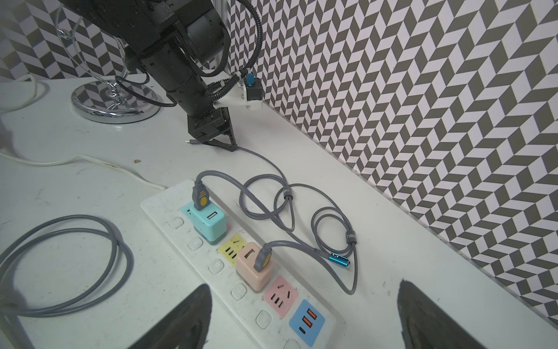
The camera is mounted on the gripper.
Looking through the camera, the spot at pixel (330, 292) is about 30.2 cm away.
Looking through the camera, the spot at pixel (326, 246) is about 35.1 cm away.
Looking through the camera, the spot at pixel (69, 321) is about 20.7 cm away.
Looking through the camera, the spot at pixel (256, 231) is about 33.8 cm away.
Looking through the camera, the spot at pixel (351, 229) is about 38.9 cm away.
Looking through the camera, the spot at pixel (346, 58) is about 43.2 cm away.
